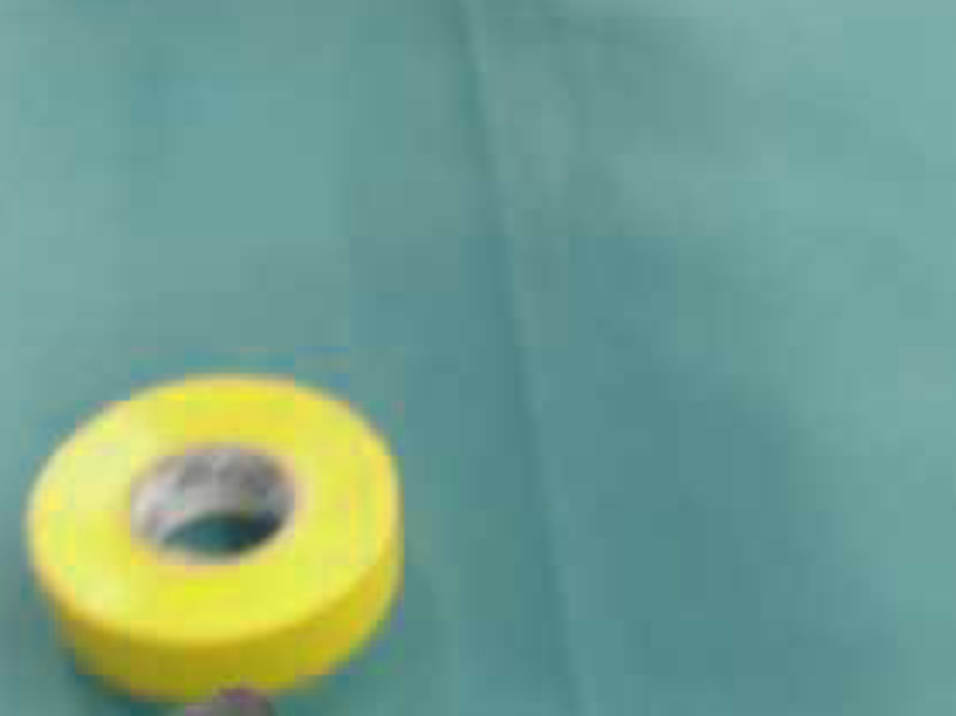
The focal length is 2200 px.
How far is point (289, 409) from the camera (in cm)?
47.3
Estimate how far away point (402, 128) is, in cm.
57.2
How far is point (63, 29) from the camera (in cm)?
59.7
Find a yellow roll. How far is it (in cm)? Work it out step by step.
Pixel: (166, 621)
Edge pixels: (33, 557), (400, 515)
Size in pixels = √((400 - 33)² + (557 - 515)²) = 369 px
True size ≈ 7.4 cm
Distance from the camera = focal length · true size / size in pixels = 2200 · 7.4 / 369 = 44.1 cm
